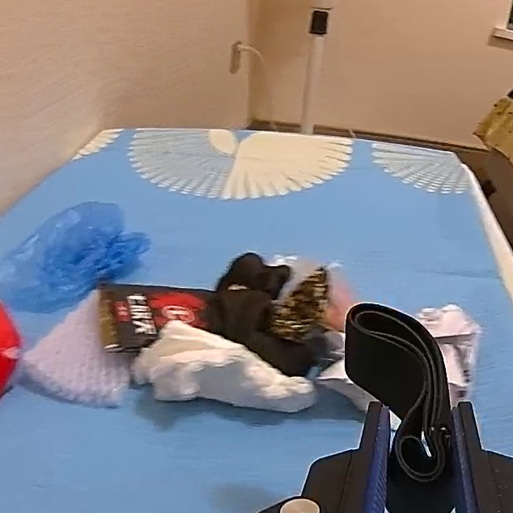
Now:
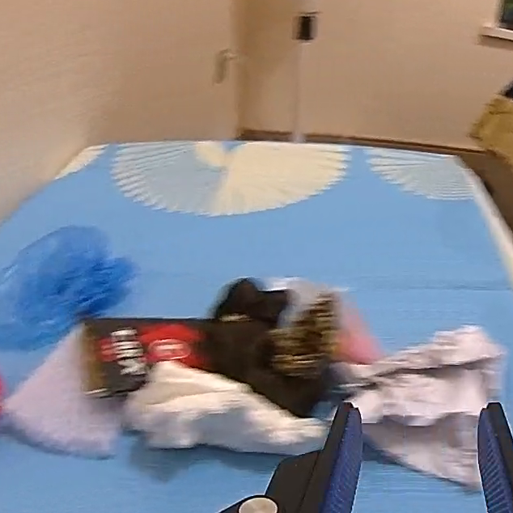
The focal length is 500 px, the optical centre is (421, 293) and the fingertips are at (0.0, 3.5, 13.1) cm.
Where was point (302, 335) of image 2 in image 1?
[294, 303]
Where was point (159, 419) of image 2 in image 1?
[165, 370]
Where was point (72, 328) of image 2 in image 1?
[89, 292]
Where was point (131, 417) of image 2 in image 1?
[139, 370]
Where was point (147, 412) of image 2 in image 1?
[154, 364]
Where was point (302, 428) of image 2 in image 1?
[293, 385]
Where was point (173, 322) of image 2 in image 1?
[183, 291]
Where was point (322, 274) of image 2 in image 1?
[320, 254]
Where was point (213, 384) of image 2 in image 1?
[214, 342]
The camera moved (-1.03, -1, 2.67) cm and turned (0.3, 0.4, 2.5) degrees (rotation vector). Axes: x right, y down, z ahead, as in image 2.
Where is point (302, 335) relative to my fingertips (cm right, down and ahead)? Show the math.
Match in image 1: (294, 303)
Lens distortion: small
With the camera's turn undone = (294, 303) rotated by (-0.3, -0.4, -2.5) degrees = (291, 311)
Shift in y = 311 - 335 = -24 px
Pixels from centre = 311 - 293 = 18 px
Depth = (focal length * move down - pixels from centre * move ahead) / shift = (500 * (-1) - 18 * 2.67) / (-24) = (-500 - 48.06) / (-24) = -548.06 / (-24) = 22.8 cm
Right of the camera ≈ -5.6 cm
Down from the camera ≈ 2.0 cm
From the fingertips = (right, down, depth) - fingertips = (-5.6, 2.0, 22.8) - (0.0, 3.5, 13.1) = (-5.6, -1.5, 9.7) cm
Between the fingers? no
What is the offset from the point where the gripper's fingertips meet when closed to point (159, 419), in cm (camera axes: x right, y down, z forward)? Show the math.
Match in image 1: (165, 370)
Lens distortion: too large to triangulate
Depth ≈ 18.2 cm
Right of the camera ≈ -10.9 cm
Down from the camera ≈ 5.2 cm
From the fingertips = (right, down, depth) - fingertips = (-10.9, 5.2, 18.2) - (0.0, 3.5, 13.1) = (-10.9, 1.7, 5.1) cm
Between the fingers? no
